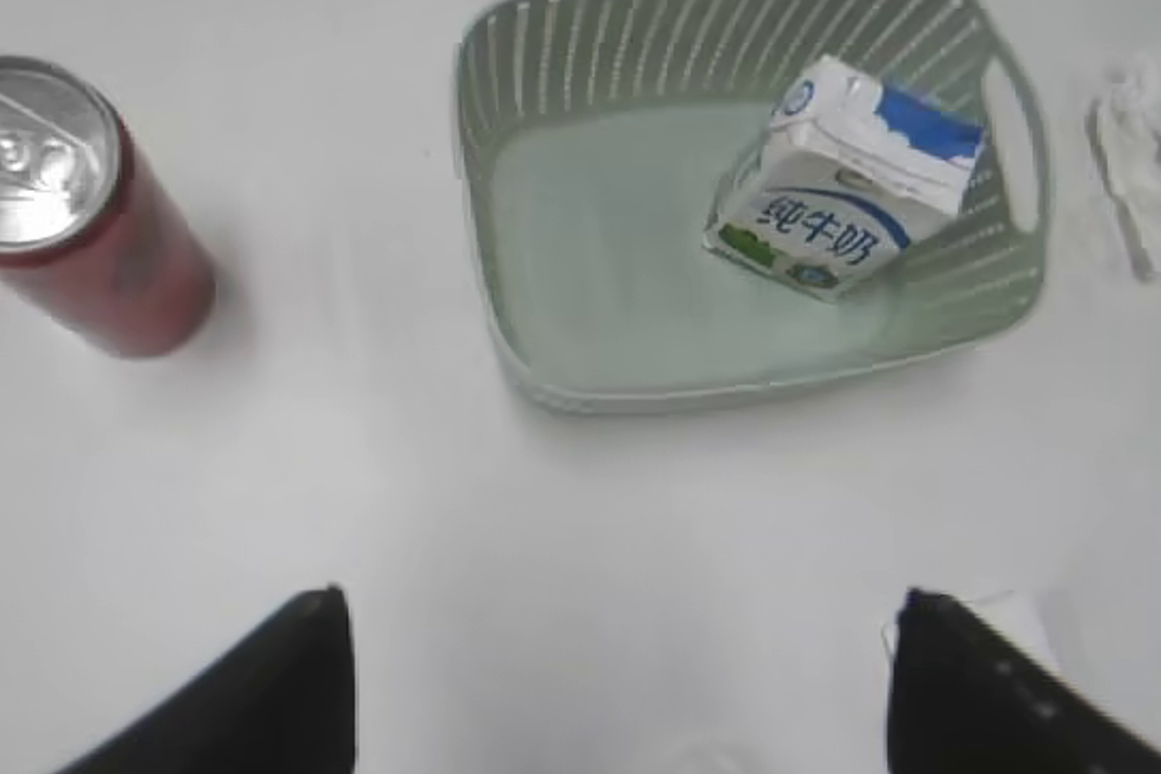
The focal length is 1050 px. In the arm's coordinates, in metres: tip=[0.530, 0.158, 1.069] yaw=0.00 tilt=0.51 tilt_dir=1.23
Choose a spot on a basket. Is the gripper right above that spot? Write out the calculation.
Basket: pixel (578, 315)
Where the gripper would land: (468, 561)
Gap right in the picture ≈ 0.044 m
Gap up in the picture ≈ 0.104 m
Picture right, in the arm's axes = (cos(yaw), sin(yaw)) = (cos(0.00), sin(0.00)) = (1.000, 0.000)
Picture up, in the arm's axes = (-sin(yaw), cos(yaw)) = (0.000, 1.000)
Move = gap right · picture right + gap up · picture up = 0.044 · (1.000, 0.000) + 0.104 · (0.000, 1.000) = (0.044, 0.104) m
New position = tip + move = (0.530, 0.158) + (0.044, 0.104) = (0.574, 0.262) m
Distance to move = √(0.044² + 0.104²) = 0.113 m
Lined up (within 0.02 m)? 0.113 ≥ 0.02, so no
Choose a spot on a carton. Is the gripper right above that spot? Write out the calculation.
Carton: pixel (841, 180)
Where the gripper would land: (468, 561)
Gap right in the picture ≈ 0.117 m
Gap up in the picture ≈ 0.133 m
Picture right, in the arm's axes = (cos(yaw), sin(yaw)) = (cos(0.00), sin(0.00)) = (1.000, 0.000)
Picture up, in the arm's axes = (-sin(yaw), cos(yaw)) = (0.000, 1.000)
Move = gap right · picture right + gap up · picture up = 0.117 · (1.000, 0.000) + 0.133 · (0.000, 1.000) = (0.117, 0.133) m
New position = tip + move = (0.530, 0.158) + (0.117, 0.133) = (0.647, 0.291) m
Distance to move = √(0.117² + 0.133²) = 0.177 m
Lined up (within 0.02 m)? 0.177 ≥ 0.02, so no
